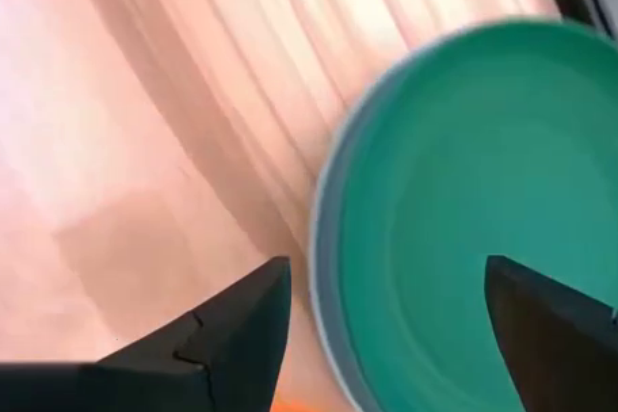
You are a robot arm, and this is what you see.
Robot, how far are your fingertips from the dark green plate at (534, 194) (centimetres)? 17 cm, roughly.
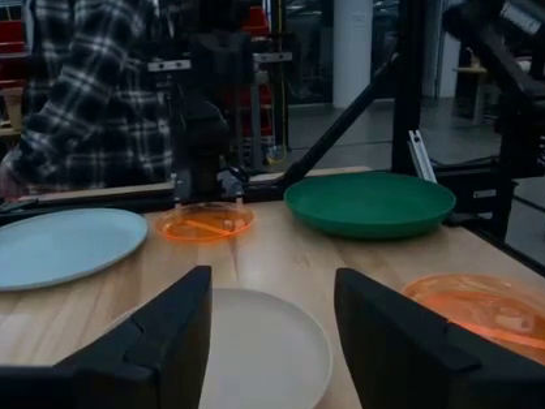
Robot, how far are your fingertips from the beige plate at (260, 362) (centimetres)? 27 cm, roughly.
